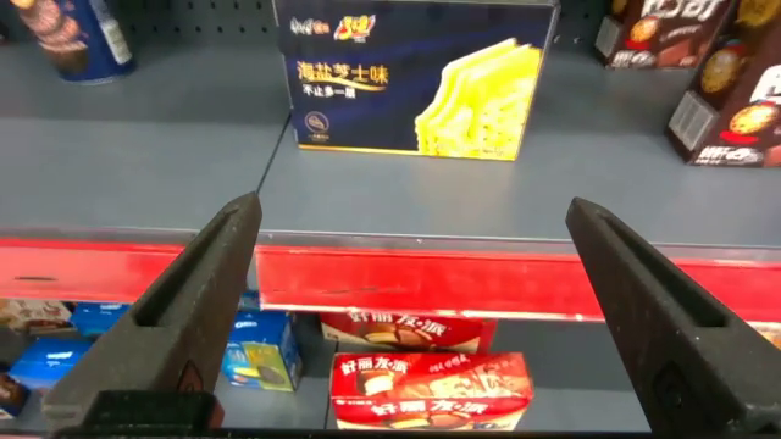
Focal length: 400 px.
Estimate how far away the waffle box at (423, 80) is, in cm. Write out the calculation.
Physical size ≈ 16.5 cm
Edge pixels: (288, 80), (536, 80)
Size in the image = 536 - 288 = 248 px
Distance = focal length · physical size / size in the image = 400 · 16.5 / 248 = 26.6 cm
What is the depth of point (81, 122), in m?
0.337
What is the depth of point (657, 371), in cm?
8.3
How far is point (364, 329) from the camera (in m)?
0.612
